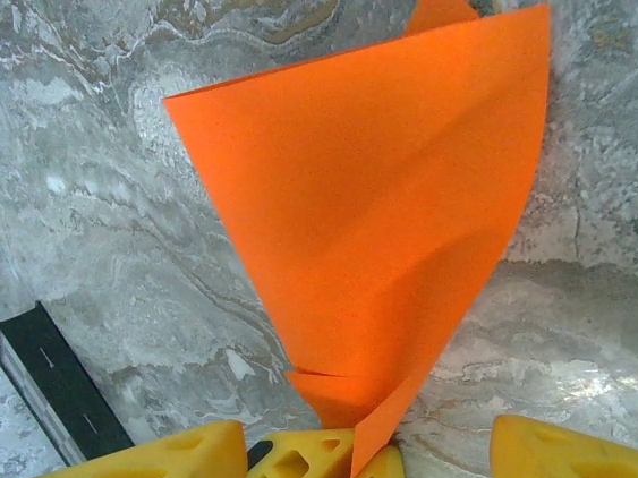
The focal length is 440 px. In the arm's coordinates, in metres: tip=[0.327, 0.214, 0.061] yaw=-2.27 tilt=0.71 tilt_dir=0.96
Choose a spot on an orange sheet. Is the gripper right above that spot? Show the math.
Orange sheet: at (366, 172)
Going straight down, the gripper lands at: (471, 339)
Error right in the image ≈ -0.028 m
Error up in the image ≈ 0.044 m
Image right, in the arm's axes = (cos(yaw), sin(yaw)) = (cos(-2.27), sin(-2.27)) = (-0.644, -0.765)
Image up, in the arm's axes = (-sin(yaw), cos(yaw)) = (0.765, -0.644)
Move = error right × image right + error up × image up = -0.028 × (-0.644, -0.765) + 0.044 × (0.765, -0.644) = (0.052, -0.007) m
Goal = tip + move = (0.327, 0.214) + (0.052, -0.007) = (0.379, 0.207) m
Length of the move = √(0.052² + (-0.007)²) = 0.052 m
Lined up (within 0.02 m)? 0.052 ≥ 0.02, so no
